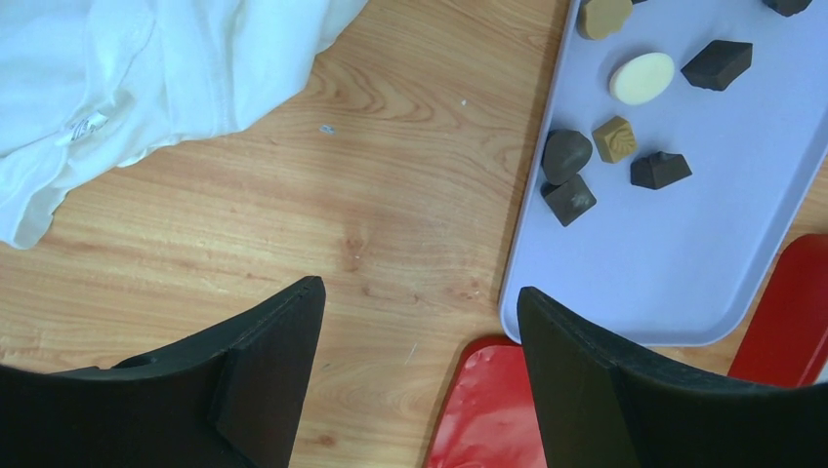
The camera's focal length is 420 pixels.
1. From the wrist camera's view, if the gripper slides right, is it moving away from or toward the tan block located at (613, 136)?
toward
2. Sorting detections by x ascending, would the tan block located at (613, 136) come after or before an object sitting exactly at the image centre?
after
